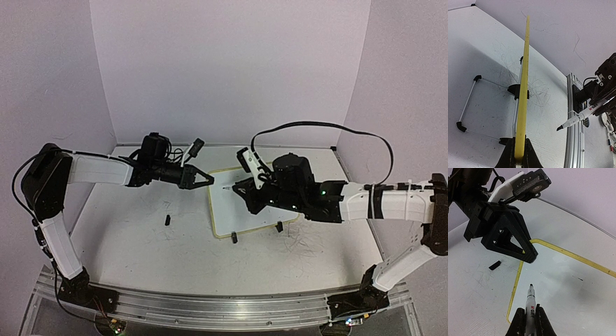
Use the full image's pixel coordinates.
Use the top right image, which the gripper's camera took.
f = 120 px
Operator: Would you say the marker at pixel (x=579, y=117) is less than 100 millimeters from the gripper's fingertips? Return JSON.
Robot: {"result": true}
